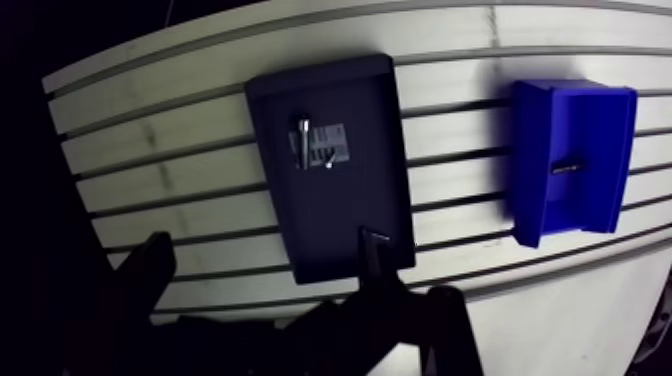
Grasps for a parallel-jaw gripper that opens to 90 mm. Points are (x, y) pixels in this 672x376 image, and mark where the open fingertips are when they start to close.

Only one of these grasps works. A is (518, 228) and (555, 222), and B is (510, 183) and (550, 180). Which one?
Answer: B

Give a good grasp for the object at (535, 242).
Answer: [[581, 62], [582, 107]]

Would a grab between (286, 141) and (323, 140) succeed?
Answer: Yes

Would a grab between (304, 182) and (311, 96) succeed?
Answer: Yes

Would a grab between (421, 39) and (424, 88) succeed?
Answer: No

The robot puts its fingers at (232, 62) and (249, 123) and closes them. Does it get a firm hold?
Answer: No

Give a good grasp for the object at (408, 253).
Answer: [[388, 170], [416, 165]]

